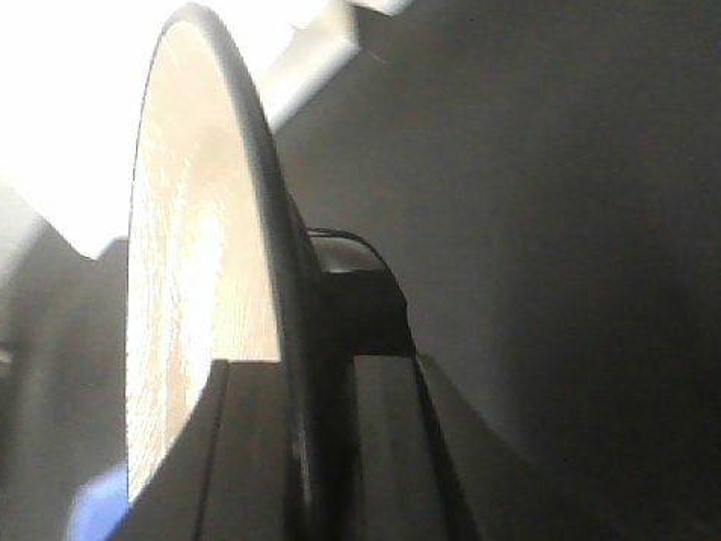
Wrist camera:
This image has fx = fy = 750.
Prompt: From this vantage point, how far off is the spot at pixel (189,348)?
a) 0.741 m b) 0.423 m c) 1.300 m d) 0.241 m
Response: d

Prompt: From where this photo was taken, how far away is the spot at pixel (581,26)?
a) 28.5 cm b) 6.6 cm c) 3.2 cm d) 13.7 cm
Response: a

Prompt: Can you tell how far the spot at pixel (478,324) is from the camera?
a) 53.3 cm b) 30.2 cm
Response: b

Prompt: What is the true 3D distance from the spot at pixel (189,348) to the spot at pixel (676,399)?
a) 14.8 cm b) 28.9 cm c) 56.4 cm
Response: a

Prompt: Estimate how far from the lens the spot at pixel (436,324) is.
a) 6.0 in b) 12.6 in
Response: b

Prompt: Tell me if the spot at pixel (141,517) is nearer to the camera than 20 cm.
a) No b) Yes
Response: b

